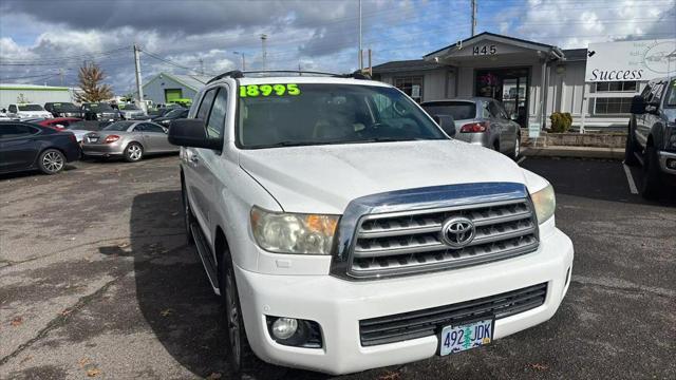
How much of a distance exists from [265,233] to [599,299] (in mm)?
2997

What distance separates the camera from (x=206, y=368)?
3.05m

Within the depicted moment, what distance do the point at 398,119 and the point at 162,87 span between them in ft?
259

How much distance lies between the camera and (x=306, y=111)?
3.67 m

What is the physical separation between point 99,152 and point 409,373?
14528 millimetres

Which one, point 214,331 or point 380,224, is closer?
point 380,224

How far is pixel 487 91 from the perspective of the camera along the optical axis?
1906 cm

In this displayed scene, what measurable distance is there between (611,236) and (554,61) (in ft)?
44.1

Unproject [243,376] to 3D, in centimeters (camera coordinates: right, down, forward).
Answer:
(-56, 111, 286)

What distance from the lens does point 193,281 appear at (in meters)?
4.56

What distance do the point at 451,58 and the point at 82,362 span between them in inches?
662

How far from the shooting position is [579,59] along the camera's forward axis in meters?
17.3

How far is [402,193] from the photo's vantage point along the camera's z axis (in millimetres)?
2336

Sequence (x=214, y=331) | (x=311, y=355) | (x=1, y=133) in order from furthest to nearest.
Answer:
1. (x=1, y=133)
2. (x=214, y=331)
3. (x=311, y=355)

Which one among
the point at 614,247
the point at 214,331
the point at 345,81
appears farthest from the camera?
the point at 614,247

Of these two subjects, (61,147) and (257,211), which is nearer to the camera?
(257,211)

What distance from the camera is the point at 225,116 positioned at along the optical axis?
3.60 metres

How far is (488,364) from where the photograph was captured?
3016 mm

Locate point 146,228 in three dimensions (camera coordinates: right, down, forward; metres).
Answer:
(-2.67, 0.54, 6.72)

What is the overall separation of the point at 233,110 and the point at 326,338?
6.48 ft

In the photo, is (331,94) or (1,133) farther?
(1,133)

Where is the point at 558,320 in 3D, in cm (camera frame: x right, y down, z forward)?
(163, 96, 356)

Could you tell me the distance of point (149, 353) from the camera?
10.7 feet
